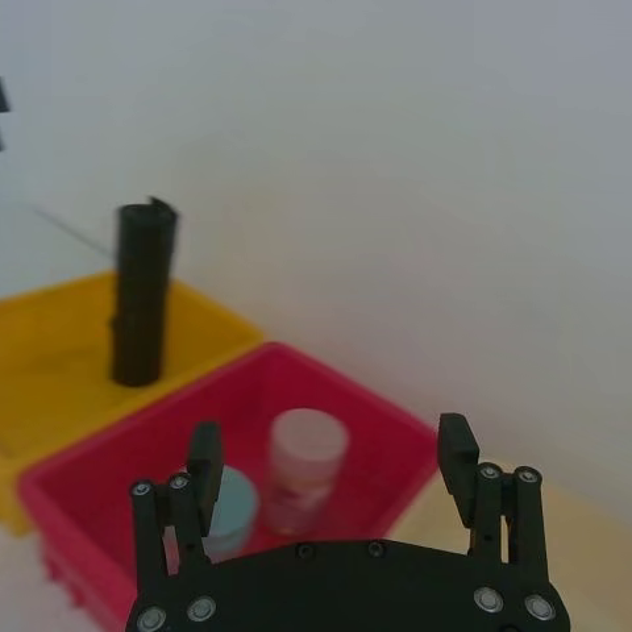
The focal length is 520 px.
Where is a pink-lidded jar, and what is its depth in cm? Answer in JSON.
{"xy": [310, 441], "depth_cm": 34.1}
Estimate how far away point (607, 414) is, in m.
0.381
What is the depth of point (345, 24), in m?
0.414
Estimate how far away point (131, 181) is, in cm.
62.3
